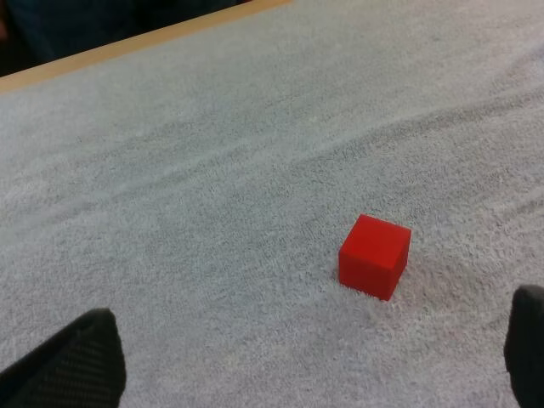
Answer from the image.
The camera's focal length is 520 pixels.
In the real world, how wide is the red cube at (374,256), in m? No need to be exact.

approximately 0.05 m

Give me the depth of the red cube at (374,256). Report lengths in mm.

approximately 346 mm

